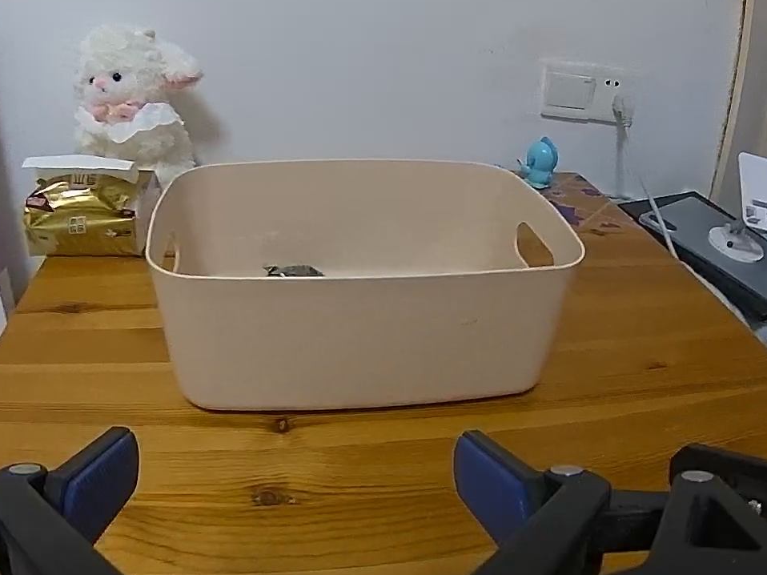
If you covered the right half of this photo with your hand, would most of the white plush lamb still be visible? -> yes
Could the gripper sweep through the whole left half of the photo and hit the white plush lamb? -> yes
